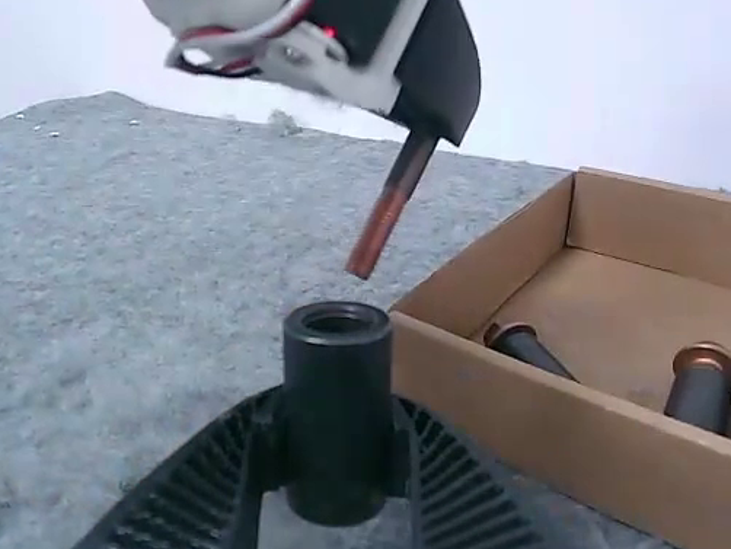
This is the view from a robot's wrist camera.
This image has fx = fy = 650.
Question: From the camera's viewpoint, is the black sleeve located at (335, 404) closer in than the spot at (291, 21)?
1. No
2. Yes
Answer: 2.

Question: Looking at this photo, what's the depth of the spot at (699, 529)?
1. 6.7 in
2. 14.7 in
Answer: 1.

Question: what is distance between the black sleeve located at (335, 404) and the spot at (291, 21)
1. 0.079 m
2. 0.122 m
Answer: 1.

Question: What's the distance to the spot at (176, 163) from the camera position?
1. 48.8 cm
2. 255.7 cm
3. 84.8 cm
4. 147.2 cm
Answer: 1.

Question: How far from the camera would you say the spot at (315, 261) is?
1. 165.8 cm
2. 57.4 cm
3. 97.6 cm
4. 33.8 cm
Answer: 4.

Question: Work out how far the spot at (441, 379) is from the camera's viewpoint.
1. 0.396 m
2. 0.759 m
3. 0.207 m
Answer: 3.

